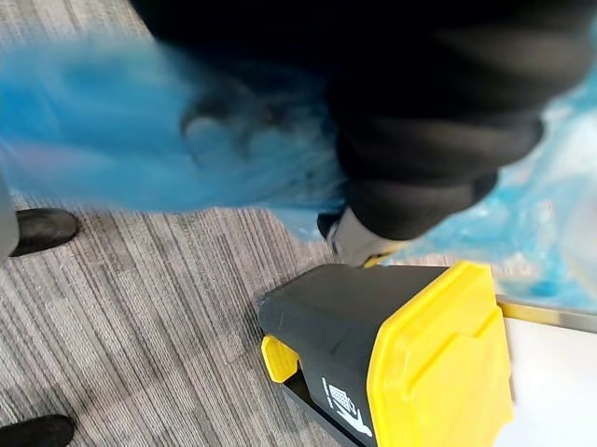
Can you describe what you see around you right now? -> A dark container with a bright yellow lid and a yellow pedal-like tab stands on a grey striped carpet. Blurry blue plastic and dark, ridged gripper parts fill the top of the view close to the camera. There are also dark rounded shapes at the left edge and a white surface at the lower right.
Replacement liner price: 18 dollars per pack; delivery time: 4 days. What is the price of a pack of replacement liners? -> 18 dollars per pack.
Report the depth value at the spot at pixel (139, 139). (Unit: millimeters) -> approx. 81 mm
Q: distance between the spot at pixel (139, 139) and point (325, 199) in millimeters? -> approx. 60 mm
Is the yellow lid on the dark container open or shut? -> It looks shut.
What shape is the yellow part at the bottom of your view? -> It is a broad, flat panel with straight edges and angled corners.
